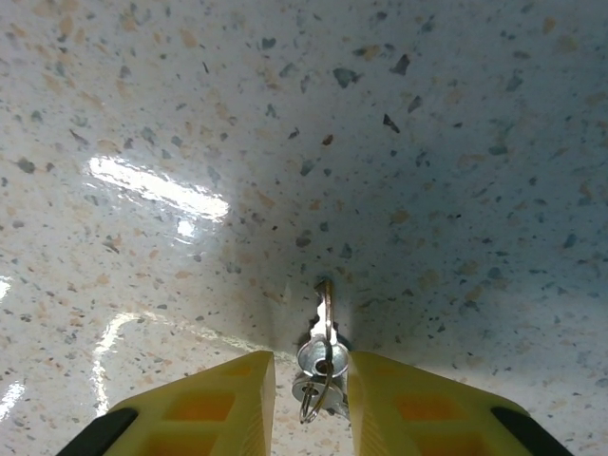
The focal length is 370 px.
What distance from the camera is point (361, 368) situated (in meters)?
0.079

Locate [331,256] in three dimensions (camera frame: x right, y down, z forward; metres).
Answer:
(0.006, 0.005, 0.083)

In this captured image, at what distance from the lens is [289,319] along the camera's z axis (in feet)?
0.304

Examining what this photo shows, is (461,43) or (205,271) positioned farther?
(205,271)

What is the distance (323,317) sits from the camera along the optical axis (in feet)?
0.295

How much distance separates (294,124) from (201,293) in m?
0.047

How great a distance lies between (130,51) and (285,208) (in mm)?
41

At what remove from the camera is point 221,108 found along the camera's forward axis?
7.1cm

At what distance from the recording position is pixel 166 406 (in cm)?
6.6

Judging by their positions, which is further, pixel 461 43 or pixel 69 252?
pixel 69 252

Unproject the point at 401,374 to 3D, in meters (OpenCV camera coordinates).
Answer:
(0.020, 0.030, 0.076)

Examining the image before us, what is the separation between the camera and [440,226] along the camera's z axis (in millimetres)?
78

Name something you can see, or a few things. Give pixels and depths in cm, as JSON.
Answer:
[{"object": "tiny silvery metal key", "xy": [326, 327], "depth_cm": 9.0}, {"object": "speckled table", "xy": [190, 95], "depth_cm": 7.0}]

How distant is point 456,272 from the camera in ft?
0.269

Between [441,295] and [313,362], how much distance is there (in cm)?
3.6

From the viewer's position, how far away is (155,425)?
0.198ft

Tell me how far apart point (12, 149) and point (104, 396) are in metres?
0.077

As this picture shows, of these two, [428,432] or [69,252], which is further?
[69,252]
